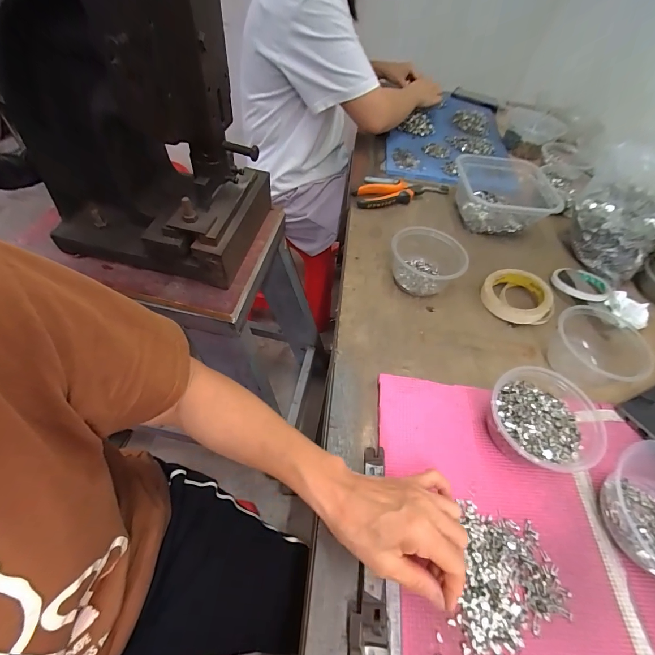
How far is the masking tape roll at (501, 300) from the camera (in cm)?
53.2
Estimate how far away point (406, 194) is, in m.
0.66
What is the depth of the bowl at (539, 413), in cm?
37.8
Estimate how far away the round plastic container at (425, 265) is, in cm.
53.6
